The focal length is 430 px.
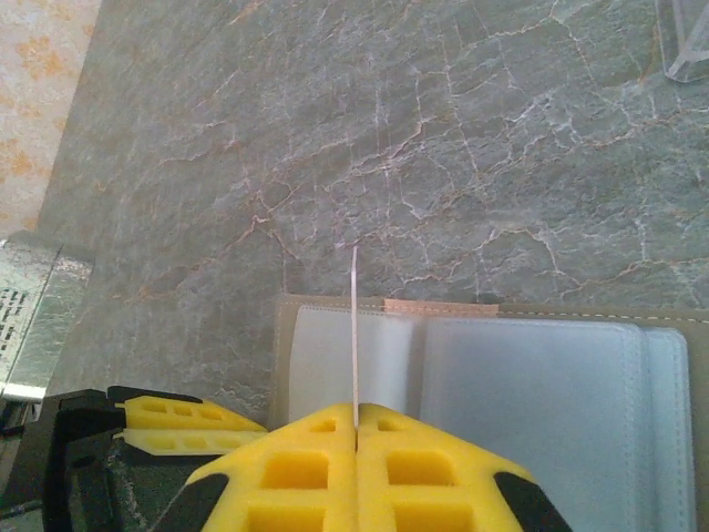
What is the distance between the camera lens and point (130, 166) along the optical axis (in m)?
0.372

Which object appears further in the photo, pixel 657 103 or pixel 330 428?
pixel 657 103

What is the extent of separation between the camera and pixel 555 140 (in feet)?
0.461

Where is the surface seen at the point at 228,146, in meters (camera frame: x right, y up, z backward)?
(-0.082, 0.073, -0.271)

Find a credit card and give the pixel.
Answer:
(355,321)

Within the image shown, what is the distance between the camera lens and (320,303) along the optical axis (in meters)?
0.191

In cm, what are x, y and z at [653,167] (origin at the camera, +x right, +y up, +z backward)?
(8.3, 2.7, -12.1)

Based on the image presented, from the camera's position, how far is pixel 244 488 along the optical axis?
0.199 feet

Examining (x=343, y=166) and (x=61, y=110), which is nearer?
(x=343, y=166)

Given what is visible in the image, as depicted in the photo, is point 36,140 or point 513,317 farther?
point 36,140

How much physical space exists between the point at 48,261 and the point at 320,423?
94mm

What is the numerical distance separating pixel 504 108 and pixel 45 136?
0.646 meters

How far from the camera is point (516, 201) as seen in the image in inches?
5.68

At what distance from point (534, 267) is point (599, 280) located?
1.9 centimetres

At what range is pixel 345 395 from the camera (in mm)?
169

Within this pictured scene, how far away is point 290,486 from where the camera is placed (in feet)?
0.240

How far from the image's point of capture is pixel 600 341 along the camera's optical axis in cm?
12.0

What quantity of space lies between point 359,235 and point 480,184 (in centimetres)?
5.6
